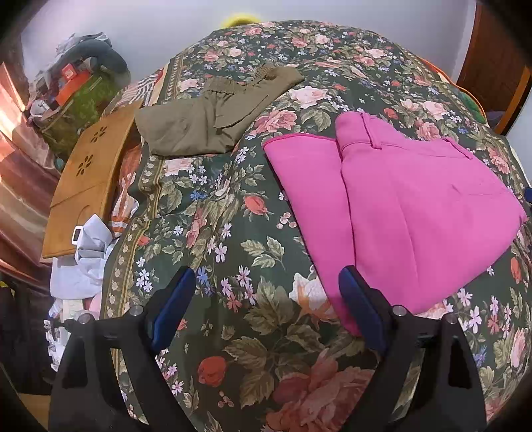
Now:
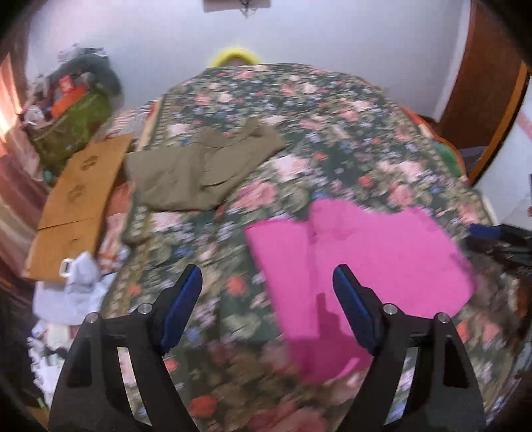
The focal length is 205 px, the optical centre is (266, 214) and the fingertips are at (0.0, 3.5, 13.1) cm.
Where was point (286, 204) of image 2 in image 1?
[308, 125]
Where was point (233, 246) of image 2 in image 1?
[250, 167]
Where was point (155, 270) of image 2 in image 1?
[165, 217]
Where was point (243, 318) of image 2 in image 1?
[263, 245]
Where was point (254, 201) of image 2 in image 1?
[273, 126]
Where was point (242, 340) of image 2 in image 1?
[262, 272]
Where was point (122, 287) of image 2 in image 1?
[129, 240]
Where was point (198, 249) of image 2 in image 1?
[213, 190]
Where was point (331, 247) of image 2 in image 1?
[362, 161]
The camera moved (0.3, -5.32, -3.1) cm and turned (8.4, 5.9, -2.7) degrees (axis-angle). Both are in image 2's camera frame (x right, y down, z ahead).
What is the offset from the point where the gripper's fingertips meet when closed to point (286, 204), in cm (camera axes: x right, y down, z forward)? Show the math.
Match in image 1: (308, 125)
Lens distortion: too large to triangulate
Estimated depth: about 26.5 cm
Right of the camera = (x - centre x) * depth / focal length = (286 - 266) * 26.5 / 205 = 2.6 cm
Down from the camera = (y - centre y) * depth / focal length = (204 - 214) * 26.5 / 205 = -1.3 cm
Offset = (right, down, depth) - fingertips = (2.6, -1.3, 26.5) - (0.0, 3.5, 13.1) = (2.6, -4.8, 13.4) cm
Between the fingers? no
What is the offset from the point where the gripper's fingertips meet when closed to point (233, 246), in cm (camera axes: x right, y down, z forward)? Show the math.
Match in image 1: (250, 167)
Lens distortion: small
Without the rotation = (250, 167) rotated by (-8.4, -5.9, 2.7) degrees = (231, 196)
Disparity in y = 196 - 246 = -50 px
Pixels from centre = 196 - 214 = -18 px
Depth = (focal length * move down - pixels from centre * move ahead) / disparity = (205 * (-5.32) - (-18) * (-3.1)) / (-50) = (-1090.6 - 55.8) / (-50) = -1146.4 / (-50) = 22.9 cm
Right of the camera = (x - centre x) * depth / focal length = (233 - 266) * 22.9 / 205 = -3.7 cm
Down from the camera = (y - centre y) * depth / focal length = (246 - 214) * 22.9 / 205 = 3.6 cm
Offset = (right, down, depth) - fingertips = (-3.7, 3.6, 22.9) - (0.0, 3.5, 13.1) = (-3.7, 0.1, 9.8) cm
Between the fingers? no
